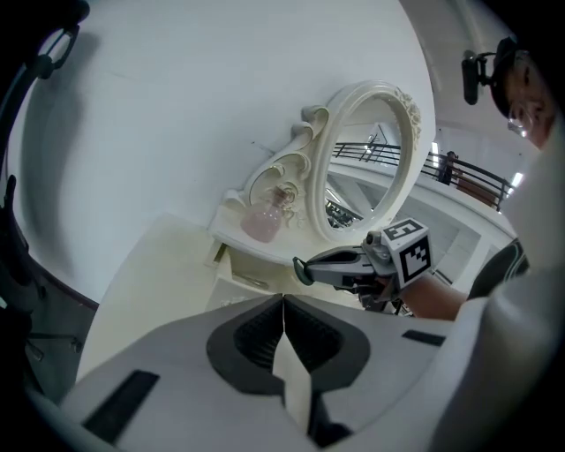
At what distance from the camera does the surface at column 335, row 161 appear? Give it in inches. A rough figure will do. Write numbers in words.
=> One hundred sixty-nine inches.
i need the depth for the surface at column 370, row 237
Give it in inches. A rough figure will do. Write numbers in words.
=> Eight inches.
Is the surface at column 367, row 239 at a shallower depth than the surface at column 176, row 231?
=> Yes.
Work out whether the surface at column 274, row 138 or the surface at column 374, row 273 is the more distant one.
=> The surface at column 274, row 138.
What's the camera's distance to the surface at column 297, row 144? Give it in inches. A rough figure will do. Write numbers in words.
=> Eleven inches.
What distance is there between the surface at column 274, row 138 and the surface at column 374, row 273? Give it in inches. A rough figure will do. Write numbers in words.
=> Fourteen inches.
